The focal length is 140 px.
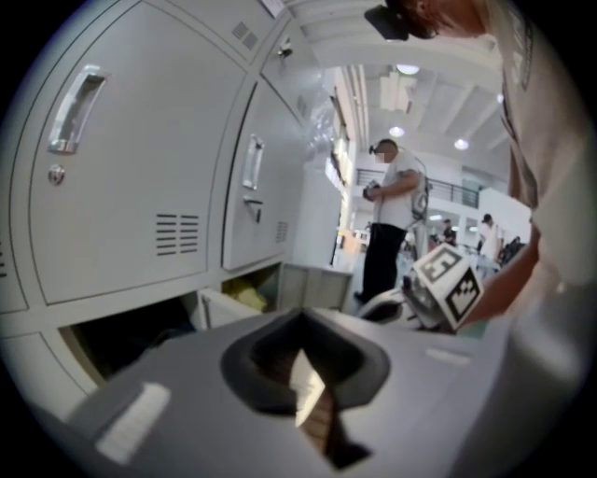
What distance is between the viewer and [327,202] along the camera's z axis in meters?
0.647

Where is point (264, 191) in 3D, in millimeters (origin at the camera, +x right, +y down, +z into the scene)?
(-85, -113, 314)

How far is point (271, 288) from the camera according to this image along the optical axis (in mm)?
561

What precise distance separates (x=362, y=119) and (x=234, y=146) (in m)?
5.661

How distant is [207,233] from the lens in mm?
219

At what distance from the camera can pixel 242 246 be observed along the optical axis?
28.4 cm

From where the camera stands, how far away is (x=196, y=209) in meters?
0.192

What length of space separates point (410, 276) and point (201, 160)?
36.7 cm

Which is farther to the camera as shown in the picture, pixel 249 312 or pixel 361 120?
pixel 361 120

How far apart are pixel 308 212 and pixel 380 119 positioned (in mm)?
5799

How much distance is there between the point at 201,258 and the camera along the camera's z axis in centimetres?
21.4

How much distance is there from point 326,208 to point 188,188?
0.568 meters

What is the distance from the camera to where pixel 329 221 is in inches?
29.30

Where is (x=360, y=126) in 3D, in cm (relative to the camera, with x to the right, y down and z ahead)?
(218.3, -413.1, 404.7)

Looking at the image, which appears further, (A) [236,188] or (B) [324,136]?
(B) [324,136]

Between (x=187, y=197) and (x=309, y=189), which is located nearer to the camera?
(x=187, y=197)

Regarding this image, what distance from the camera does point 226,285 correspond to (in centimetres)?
48.5

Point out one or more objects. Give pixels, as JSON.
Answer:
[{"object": "person", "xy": [388, 219]}]
